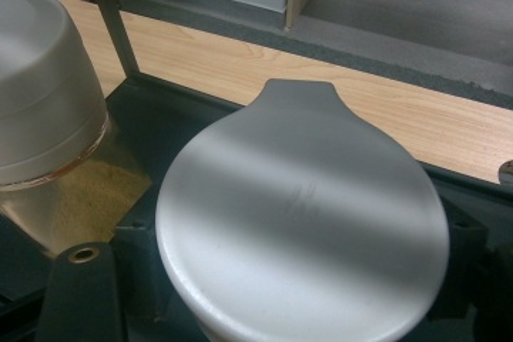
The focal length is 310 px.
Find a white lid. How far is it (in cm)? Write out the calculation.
Pixel: (301, 224)
Endpoints: (157, 211), (443, 211)
Span in the image = 443 − 157 = 286 px
Actual span ≈ 6.9 cm
Distance from the camera = focal length × actual span / span in the image = 310 × 6.9 / 286 = 7.5 cm
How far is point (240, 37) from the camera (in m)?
1.532
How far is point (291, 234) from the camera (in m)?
0.073
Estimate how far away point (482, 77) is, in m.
1.382
